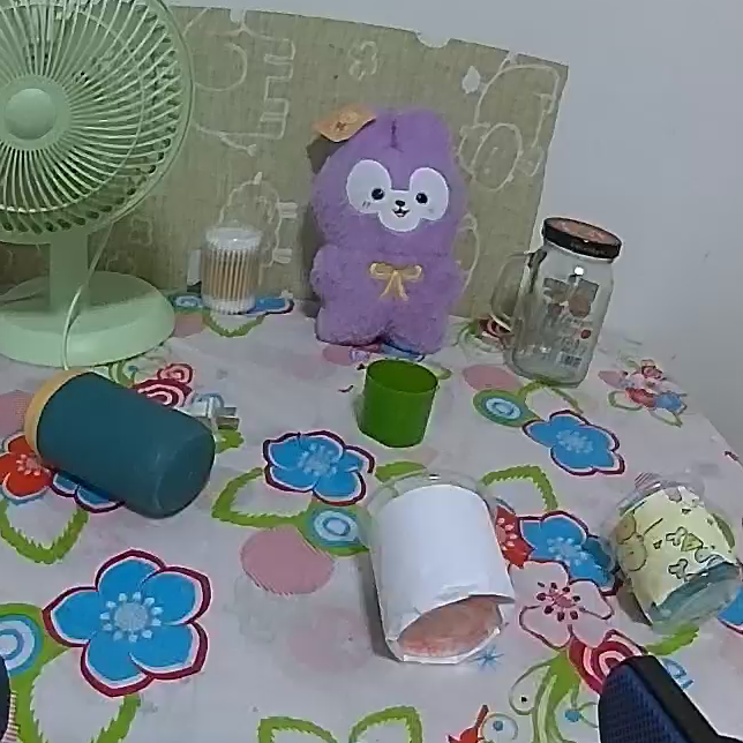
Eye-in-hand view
**Question:** Which do you think is wider in real life, the jar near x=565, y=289 or the purple plush?
**Answer:** the purple plush

**Question:** Going by the photo, to move the jar to where the purple plush is, would you go right or left?
**Answer:** left

**Question:** Against the white paper-wrapped cup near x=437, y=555, is the jar positioned right or left in this shot?
**Answer:** right

**Question:** In this photo, which way must the purple plush travel vertically to reach the white paper-wrapped cup: up or down?
**Answer:** down

**Question:** Okay, so there's the purple plush. Is the white paper-wrapped cup farther from the camera than that, or closer?
**Answer:** closer

